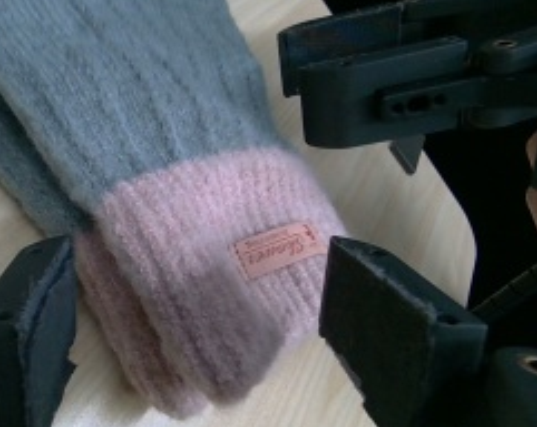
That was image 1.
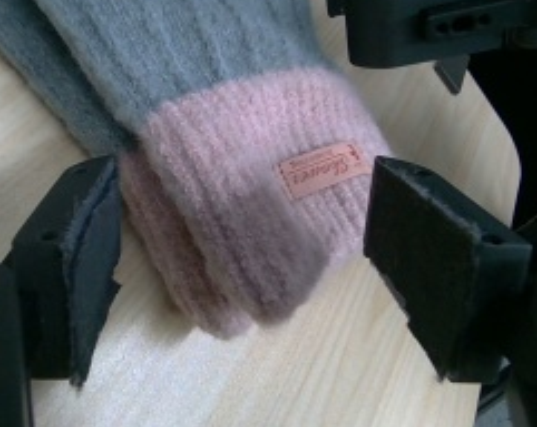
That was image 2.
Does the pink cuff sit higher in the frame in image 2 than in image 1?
Yes
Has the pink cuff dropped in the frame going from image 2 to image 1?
Yes
